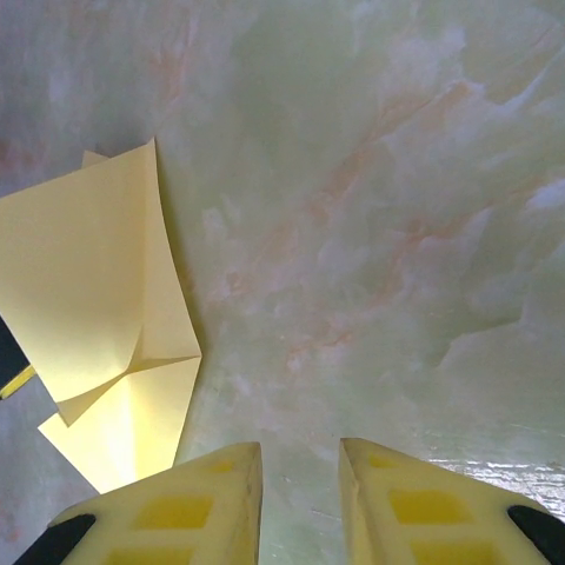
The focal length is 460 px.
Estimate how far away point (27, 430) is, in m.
0.38
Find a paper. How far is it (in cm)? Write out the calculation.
Location: (70, 258)
Opposite edges: (49, 182), (174, 456)
Size in the image = sqrt((174 - 49)^2 + (456 - 182)^2) = 301 px
Real size: about 13.9 cm
Distance from the camera = focal length * real size / size in the image = 460 * 13.9 / 301 = 21.2 cm
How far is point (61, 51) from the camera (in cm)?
25.8
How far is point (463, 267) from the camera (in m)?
0.12
